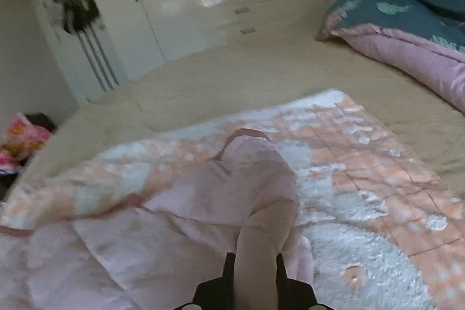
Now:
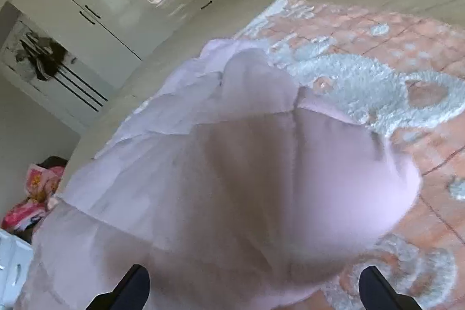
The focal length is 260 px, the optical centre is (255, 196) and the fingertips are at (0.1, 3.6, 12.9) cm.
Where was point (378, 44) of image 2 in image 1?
[429, 249]
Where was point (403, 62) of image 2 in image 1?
[443, 291]
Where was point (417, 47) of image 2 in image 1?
[463, 272]
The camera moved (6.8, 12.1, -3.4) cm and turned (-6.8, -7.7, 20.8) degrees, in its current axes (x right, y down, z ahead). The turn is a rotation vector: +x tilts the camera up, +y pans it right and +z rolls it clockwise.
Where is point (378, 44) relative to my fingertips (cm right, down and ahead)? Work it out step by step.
In image 1: (429, 249)
Lens distortion: too large to triangulate
Depth by eye: about 21.9 cm
Right of the camera: about 13.2 cm
Down from the camera: about -16.2 cm
Offset = (right, down, depth) - fingertips = (13.2, -16.2, 21.9) - (0.1, 3.6, 12.9) = (13.1, -19.8, 9.0) cm
Is that point where the fingertips would close? no
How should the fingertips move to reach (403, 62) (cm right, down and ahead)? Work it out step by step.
In image 1: (443, 291)
Lens distortion: too large to triangulate
Depth by eye: about 18.7 cm
Right of the camera: about 13.7 cm
Down from the camera: about -12.3 cm
Offset = (right, down, depth) - fingertips = (13.7, -12.3, 18.7) - (0.1, 3.6, 12.9) = (13.6, -15.9, 5.8) cm
Is that point where the fingertips would close? no
